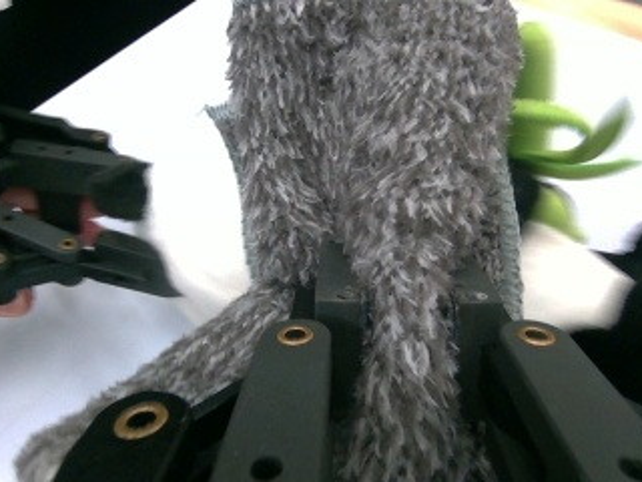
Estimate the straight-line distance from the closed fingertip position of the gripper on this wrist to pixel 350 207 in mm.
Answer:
27

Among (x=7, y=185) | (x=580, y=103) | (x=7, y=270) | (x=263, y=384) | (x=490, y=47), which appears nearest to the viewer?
(x=263, y=384)

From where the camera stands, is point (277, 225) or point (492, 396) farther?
point (277, 225)

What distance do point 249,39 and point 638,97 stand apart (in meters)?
0.280

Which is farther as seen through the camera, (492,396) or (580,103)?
(580,103)

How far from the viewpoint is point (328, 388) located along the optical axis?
2.37 inches

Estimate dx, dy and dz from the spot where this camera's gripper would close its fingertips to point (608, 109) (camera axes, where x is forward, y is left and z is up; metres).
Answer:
(0.154, -0.168, 0.091)

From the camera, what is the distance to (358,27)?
0.093m

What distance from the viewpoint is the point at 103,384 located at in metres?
0.263

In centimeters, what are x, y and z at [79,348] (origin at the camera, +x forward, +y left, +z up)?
(28.2, 15.0, -6.7)

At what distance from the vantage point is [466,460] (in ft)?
0.240

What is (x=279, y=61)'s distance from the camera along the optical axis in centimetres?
9.7

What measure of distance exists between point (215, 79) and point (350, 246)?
13.51 inches

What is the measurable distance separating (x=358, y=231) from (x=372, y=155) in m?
0.016

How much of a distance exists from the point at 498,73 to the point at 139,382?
9.6cm

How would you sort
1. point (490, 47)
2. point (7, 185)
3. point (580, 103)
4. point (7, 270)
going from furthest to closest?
point (580, 103), point (7, 185), point (7, 270), point (490, 47)

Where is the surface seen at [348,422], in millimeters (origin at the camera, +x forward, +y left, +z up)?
(78, -5, -33)

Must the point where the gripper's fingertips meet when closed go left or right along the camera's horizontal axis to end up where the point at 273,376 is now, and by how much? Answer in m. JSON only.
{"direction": "left", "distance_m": 0.024}

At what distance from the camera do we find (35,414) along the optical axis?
0.266m

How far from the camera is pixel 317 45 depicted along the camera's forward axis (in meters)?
0.095

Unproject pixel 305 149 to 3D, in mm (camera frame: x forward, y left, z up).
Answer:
(100, 3, 21)

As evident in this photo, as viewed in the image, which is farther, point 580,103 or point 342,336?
point 580,103

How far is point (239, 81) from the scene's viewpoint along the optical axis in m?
0.102

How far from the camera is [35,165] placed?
7.84 inches

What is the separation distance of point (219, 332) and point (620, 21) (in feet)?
1.281

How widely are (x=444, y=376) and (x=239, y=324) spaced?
0.152ft

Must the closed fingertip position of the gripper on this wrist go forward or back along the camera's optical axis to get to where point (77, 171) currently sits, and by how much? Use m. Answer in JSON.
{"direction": "forward", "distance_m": 0.095}
